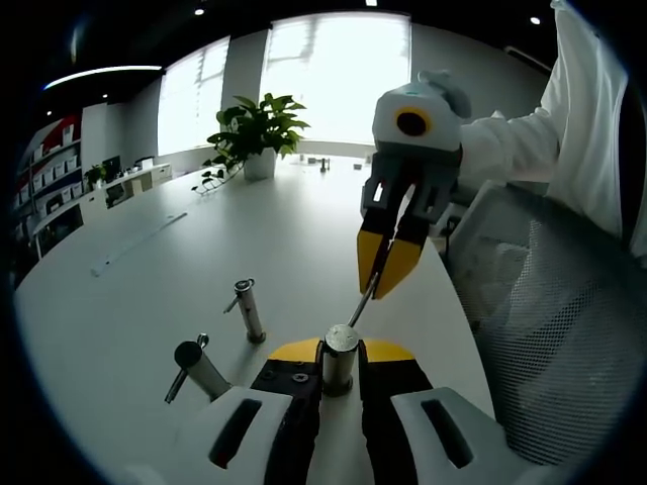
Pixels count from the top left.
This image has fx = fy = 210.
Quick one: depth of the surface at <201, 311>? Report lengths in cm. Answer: 19.2 centimeters
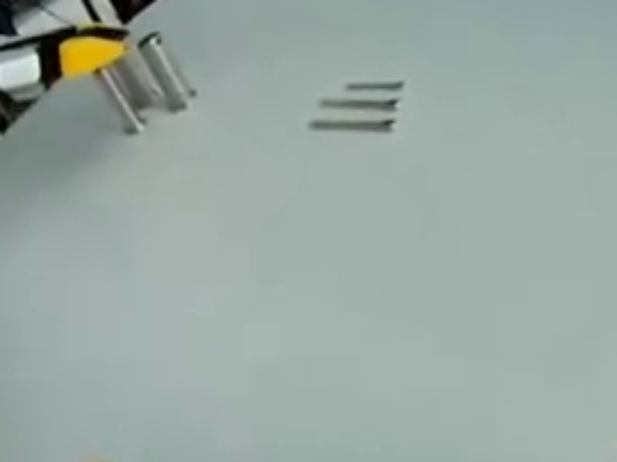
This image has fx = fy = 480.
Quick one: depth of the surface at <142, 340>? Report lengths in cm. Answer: 21.3 centimeters
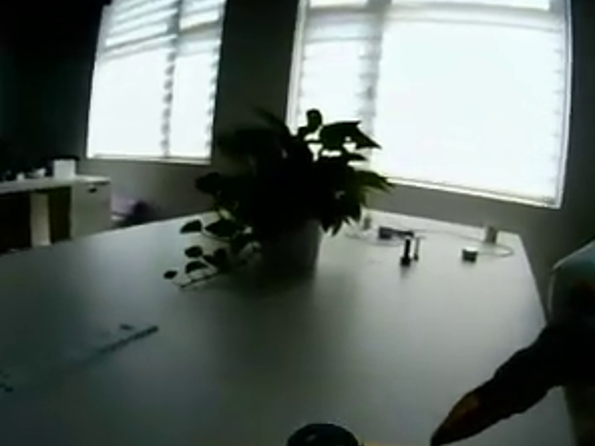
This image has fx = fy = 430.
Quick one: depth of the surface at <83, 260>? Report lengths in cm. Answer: 90.3 centimeters
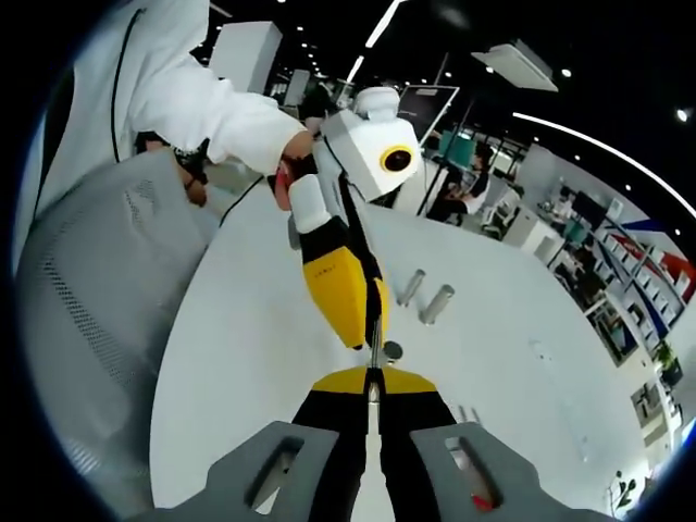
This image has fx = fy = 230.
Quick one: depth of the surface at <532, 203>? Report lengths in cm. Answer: 404.6 centimeters
